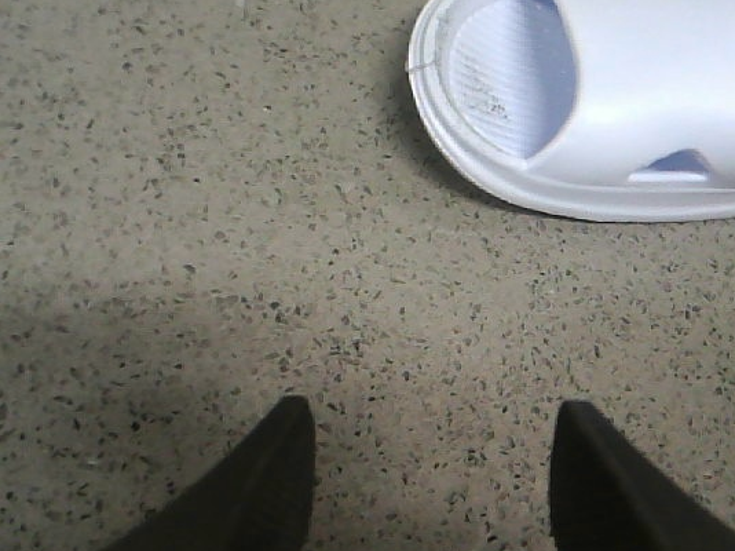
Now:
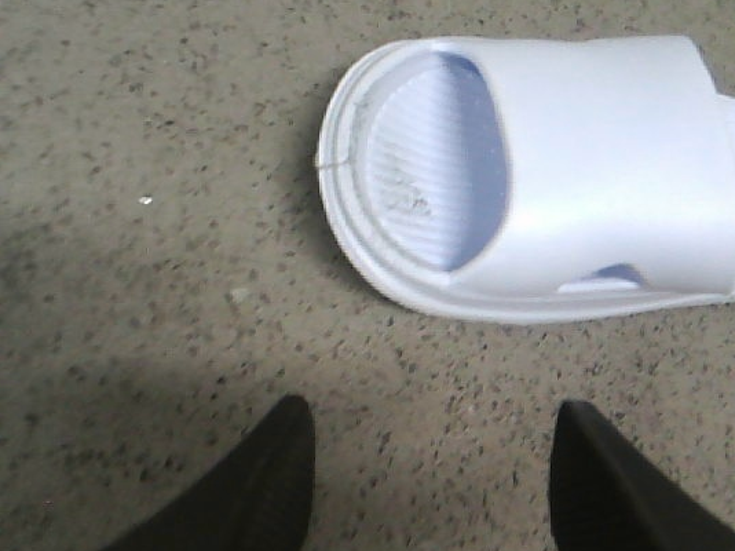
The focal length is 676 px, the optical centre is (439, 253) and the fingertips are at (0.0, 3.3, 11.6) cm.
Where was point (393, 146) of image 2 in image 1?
[472, 60]
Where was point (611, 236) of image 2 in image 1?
[673, 122]
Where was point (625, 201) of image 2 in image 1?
[687, 91]
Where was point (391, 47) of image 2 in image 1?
out of view
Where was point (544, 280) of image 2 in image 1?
[614, 165]
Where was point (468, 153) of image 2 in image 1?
[541, 73]
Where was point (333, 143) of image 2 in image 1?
[421, 49]
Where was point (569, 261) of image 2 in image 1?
[635, 144]
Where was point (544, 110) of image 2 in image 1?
[608, 20]
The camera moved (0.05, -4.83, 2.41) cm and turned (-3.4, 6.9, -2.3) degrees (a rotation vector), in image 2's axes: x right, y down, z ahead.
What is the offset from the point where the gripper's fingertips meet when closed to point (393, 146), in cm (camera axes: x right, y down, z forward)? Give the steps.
In image 1: (472, 60)
Lens distortion: small
With the camera's turn undone = (472, 60) rotated by (3.4, -6.9, 2.3) degrees = (399, 16)
Disparity in y = 16 − 146 = -130 px
Pixels from centre = 16 − 253 = -237 px
Depth = (focal length × move down − pixels from centre × move ahead) / disparity = (676 × (-4.83) − (-237) × 2.41) / (-130) = (-3265.08 − (-571.17)) / (-130) = -2693.91 / (-130) = 20.7 cm
Right of the camera = (x − centre x) × depth / focal length = (393 − 439) × 20.7 / 676 = -1.4 cm
Down from the camera = (y − centre y) × depth / focal length = (146 − 253) × 20.7 / 676 = -3.3 cm
From the fingertips = (right, down, depth) − fingertips = (-1.4, -3.3, 20.7) − (0.0, 3.3, 11.6) = (-1.4, -6.6, 9.1) cm
Between the fingers? no
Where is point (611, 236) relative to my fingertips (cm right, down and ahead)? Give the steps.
In image 1: (673, 122)
Lens distortion: small
With the camera's turn undone = (673, 122) rotated by (3.4, -6.9, 2.3) degrees = (593, 93)
Disparity in y = 93 − 236 = -143 px
Pixels from centre = 93 − 253 = -160 px
Depth = (focal length × move down − pixels from centre × move ahead) / disparity = (676 × (-4.83) − (-160) × 2.41) / (-143) = (-3265.08 − (-385.6)) / (-143) = -2879.48 / (-143) = 20.1 cm
Right of the camera = (x − centre x) × depth / focal length = (611 − 439) × 20.1 / 676 = 5.1 cm
Down from the camera = (y − centre y) × depth / focal length = (236 − 253) × 20.1 / 676 = -0.5 cm
From the fingertips = (right, down, depth) − fingertips = (5.1, -0.5, 20.1) − (0.0, 3.3, 11.6) = (5.1, -3.8, 8.5) cm
Between the fingers? no
